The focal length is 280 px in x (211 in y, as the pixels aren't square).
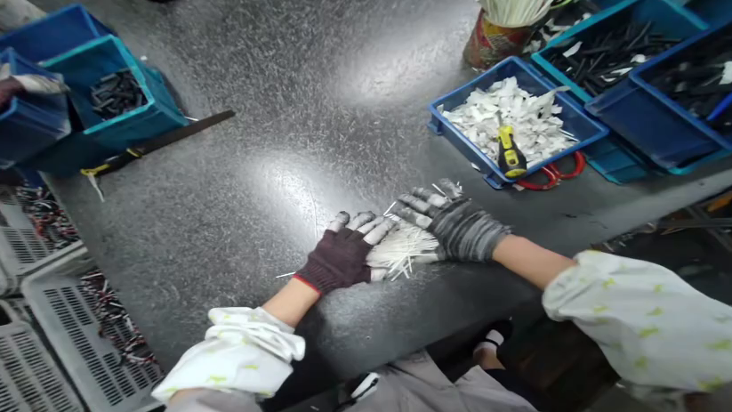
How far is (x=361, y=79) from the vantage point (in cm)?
53.1

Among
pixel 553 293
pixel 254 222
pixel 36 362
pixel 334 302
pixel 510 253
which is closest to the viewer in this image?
pixel 553 293

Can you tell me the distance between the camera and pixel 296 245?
46.3cm

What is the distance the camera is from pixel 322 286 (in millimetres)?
380

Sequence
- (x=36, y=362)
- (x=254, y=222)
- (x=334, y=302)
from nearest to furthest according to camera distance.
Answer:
(x=334, y=302), (x=254, y=222), (x=36, y=362)

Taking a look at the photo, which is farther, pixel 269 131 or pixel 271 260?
pixel 269 131

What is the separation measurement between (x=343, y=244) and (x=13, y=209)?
127.8cm

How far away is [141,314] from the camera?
1.461 ft

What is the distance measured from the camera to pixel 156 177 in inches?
19.92

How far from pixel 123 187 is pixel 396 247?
0.519 meters

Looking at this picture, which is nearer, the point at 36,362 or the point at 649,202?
the point at 649,202

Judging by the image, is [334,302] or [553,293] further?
[334,302]

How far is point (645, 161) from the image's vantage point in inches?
15.84

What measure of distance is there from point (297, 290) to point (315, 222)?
0.154 metres

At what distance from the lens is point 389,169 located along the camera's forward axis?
48.7cm

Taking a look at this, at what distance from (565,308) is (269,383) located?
1.051ft

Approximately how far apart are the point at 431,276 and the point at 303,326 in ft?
0.767

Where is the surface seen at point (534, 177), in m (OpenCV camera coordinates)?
(0.267, -0.057, 0.477)

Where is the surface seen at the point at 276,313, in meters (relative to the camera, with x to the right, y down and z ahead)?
(-0.116, 0.182, 0.337)

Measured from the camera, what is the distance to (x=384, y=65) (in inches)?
21.10

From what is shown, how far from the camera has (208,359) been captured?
25.3 centimetres

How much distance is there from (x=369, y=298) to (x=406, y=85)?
1.570ft

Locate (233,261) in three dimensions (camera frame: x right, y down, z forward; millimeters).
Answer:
(-229, 126, 459)
